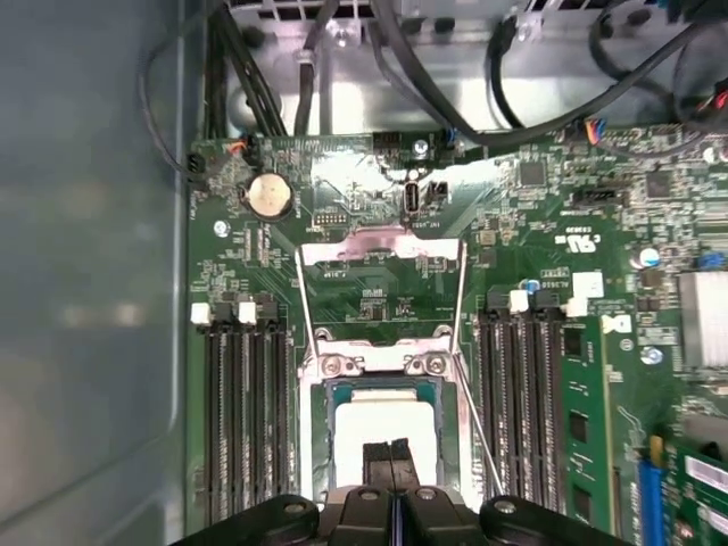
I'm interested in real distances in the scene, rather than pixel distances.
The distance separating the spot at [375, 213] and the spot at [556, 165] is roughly 9 cm.
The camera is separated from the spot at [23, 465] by 11 cm.
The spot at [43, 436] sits 12 cm from the camera.
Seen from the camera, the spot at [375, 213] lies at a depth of 21 cm.
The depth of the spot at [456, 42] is 23 cm.
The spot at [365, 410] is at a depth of 20 cm.
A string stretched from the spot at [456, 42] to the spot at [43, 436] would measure 24 cm.
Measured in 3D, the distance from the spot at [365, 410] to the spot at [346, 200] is 10 cm.
